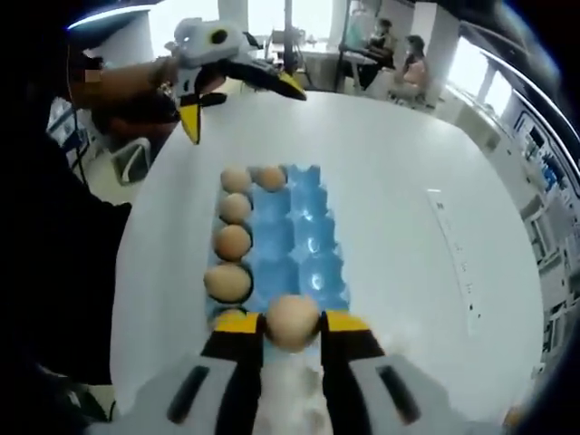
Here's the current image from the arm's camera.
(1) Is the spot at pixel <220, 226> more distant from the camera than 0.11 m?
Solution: yep
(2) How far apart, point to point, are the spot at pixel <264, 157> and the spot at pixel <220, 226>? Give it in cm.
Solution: 17.1 cm
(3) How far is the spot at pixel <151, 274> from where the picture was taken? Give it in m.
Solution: 0.205 m
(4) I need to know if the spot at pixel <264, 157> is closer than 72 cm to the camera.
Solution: yep
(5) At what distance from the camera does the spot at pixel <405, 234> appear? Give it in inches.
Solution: 9.9 in
